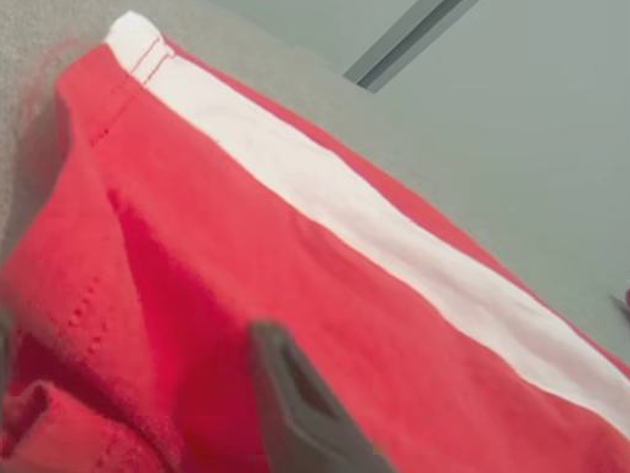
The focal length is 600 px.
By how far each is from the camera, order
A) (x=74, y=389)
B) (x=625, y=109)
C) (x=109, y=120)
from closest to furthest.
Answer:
(x=74, y=389) < (x=109, y=120) < (x=625, y=109)

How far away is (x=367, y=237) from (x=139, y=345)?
107 millimetres

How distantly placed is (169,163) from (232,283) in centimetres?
4.0

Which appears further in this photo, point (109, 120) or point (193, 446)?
point (109, 120)

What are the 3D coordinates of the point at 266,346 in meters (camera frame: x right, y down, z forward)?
(-0.008, 0.018, 0.098)

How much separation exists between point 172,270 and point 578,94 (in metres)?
0.870

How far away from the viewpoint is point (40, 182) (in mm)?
132

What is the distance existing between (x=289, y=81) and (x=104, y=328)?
20.2cm

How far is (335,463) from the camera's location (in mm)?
78

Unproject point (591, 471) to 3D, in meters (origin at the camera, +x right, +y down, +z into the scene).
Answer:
(0.077, 0.068, 0.197)

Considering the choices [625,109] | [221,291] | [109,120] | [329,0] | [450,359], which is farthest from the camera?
[625,109]

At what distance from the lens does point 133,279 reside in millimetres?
121

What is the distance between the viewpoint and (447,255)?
0.214 meters

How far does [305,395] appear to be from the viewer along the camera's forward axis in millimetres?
91

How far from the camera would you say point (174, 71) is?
18.2cm

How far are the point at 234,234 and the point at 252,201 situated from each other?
0.061 ft

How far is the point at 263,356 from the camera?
95mm

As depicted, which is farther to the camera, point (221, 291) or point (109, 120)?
point (109, 120)

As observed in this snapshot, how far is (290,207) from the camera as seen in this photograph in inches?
7.15

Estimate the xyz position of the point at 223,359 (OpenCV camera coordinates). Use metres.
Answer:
(-0.017, 0.024, 0.115)

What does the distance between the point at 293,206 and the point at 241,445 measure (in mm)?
89

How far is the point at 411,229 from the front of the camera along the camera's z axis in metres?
0.213

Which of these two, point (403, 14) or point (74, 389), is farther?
point (403, 14)
